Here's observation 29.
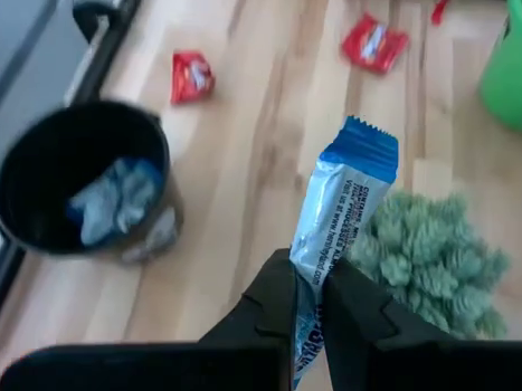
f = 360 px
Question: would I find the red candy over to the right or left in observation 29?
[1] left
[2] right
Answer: 2

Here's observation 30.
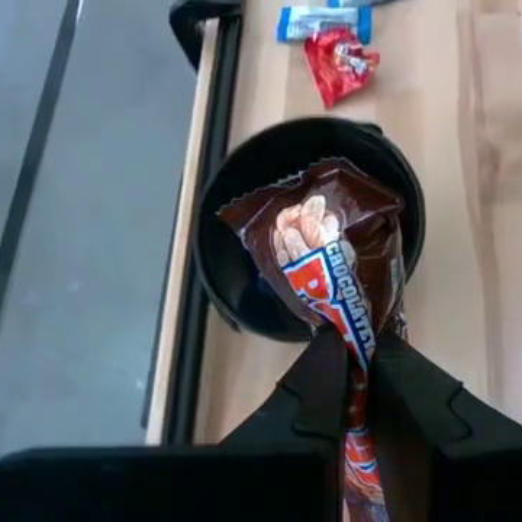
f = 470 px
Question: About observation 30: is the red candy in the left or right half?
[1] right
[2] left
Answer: 1

